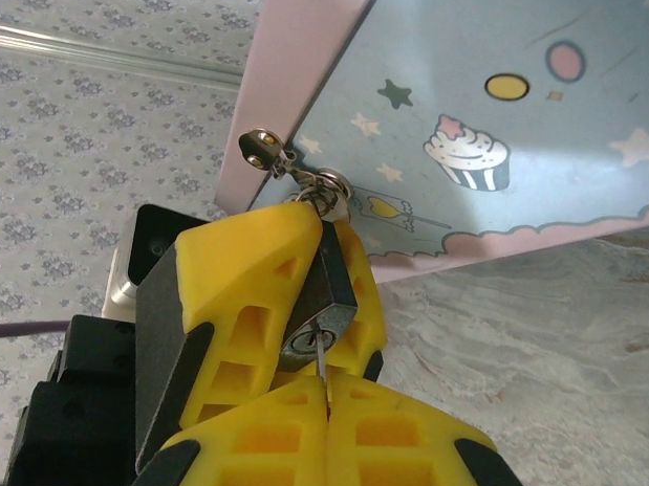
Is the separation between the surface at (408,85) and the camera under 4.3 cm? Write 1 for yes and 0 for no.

0

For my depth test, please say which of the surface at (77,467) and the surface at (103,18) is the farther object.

Looks like the surface at (103,18).

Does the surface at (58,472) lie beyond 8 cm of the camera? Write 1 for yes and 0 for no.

1

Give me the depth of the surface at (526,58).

Somewhere near 6.1 cm.

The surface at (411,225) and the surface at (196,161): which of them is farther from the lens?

The surface at (196,161) lies farther out.

